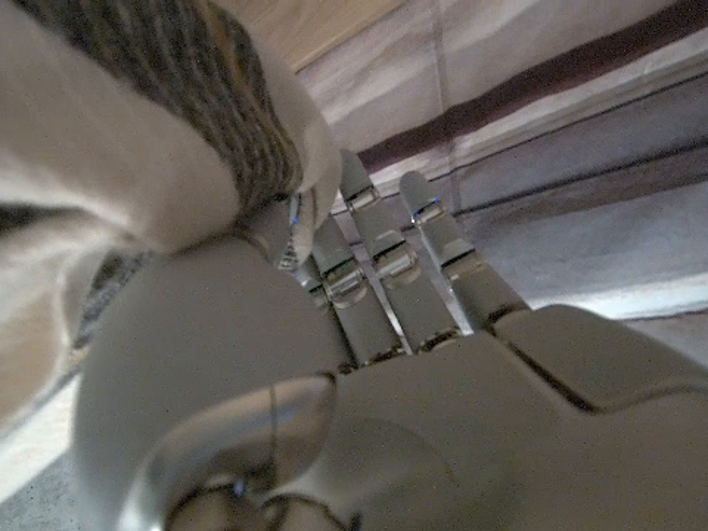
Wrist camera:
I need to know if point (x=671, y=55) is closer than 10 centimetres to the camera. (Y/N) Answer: N.
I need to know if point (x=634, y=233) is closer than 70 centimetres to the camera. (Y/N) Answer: Y.
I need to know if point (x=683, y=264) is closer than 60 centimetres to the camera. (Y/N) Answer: Y.
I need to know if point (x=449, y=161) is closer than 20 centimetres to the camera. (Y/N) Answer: N.
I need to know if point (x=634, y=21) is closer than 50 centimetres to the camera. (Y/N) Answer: Y.
